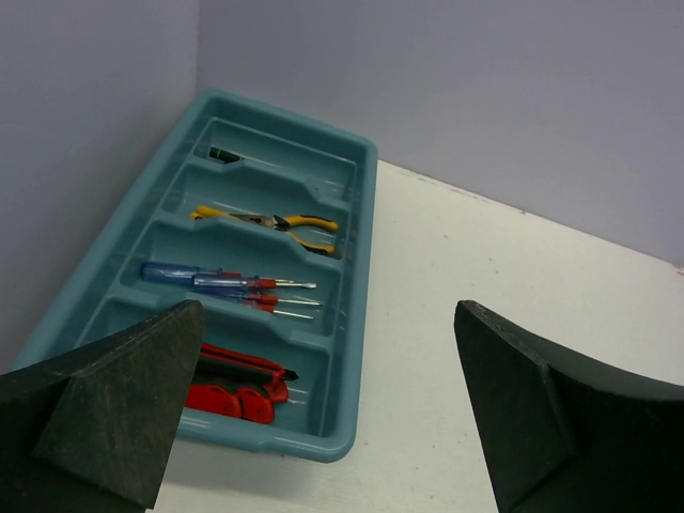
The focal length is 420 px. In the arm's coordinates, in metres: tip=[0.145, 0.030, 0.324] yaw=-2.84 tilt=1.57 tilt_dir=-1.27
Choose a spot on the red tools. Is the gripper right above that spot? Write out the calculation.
Red tools: at (230, 386)
Going straight down, the gripper lands at: (237, 493)
Offset right in the picture ≈ -0.025 m
Offset up in the picture ≈ 0.084 m
Picture right, in the arm's axes = (cos(yaw), sin(yaw)) = (cos(-2.84), sin(-2.84)) = (-0.955, -0.297)
Picture up, in the arm's axes = (-sin(yaw), cos(yaw)) = (0.297, -0.955)
Move = offset right * picture right + offset up * picture up = -0.025 * (-0.955, -0.297) + 0.084 * (0.297, -0.955) = (0.049, -0.073) m
New position = tip + move = (0.145, 0.030) + (0.049, -0.073) = (0.194, -0.043) m
Distance to move = sqrt(0.049^2 + (-0.073)^2) = 0.088 m
Lined up (within 0.02 m)? 0.088 >= 0.02, so no
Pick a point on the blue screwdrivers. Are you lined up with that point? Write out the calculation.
Blue screwdrivers: at (214, 280)
Going straight down, the gripper lands at: (237, 493)
Offset right in the picture ≈ -0.066 m
Offset up in the picture ≈ 0.224 m
Picture right, in the arm's axes = (cos(yaw), sin(yaw)) = (cos(-2.84), sin(-2.84)) = (-0.955, -0.297)
Picture up, in the arm's axes = (-sin(yaw), cos(yaw)) = (0.297, -0.955)
Move = offset right * picture right + offset up * picture up = -0.066 * (-0.955, -0.297) + 0.224 * (0.297, -0.955) = (0.130, -0.194) m
New position = tip + move = (0.145, 0.030) + (0.130, -0.194) = (0.275, -0.164) m
Distance to move = sqrt(0.130^2 + (-0.194)^2) = 0.234 m
Lined up (within 0.02 m)? 0.234 >= 0.02, so no
